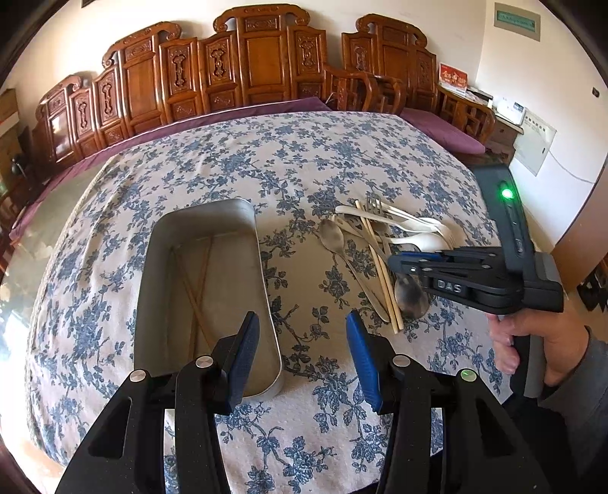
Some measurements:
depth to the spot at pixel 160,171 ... 41.1cm
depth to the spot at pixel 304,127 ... 53.2cm
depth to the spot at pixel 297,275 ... 25.7cm
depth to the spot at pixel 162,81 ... 81.7cm
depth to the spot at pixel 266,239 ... 28.9cm
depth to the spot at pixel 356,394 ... 17.9cm
